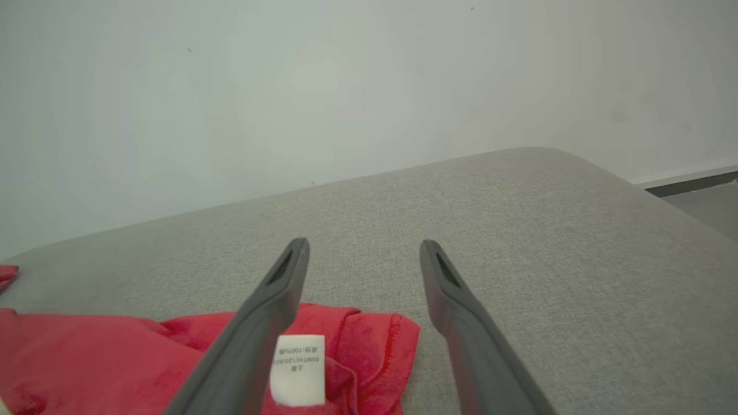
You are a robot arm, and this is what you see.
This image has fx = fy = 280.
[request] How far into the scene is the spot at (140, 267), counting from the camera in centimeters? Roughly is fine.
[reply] 32 cm
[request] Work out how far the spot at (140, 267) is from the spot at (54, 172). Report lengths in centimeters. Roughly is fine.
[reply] 66 cm
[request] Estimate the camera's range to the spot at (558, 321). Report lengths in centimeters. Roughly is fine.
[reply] 18 cm
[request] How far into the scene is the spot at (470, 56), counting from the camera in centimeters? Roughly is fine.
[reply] 58 cm
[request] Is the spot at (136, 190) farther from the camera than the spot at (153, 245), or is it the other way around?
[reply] The spot at (136, 190)
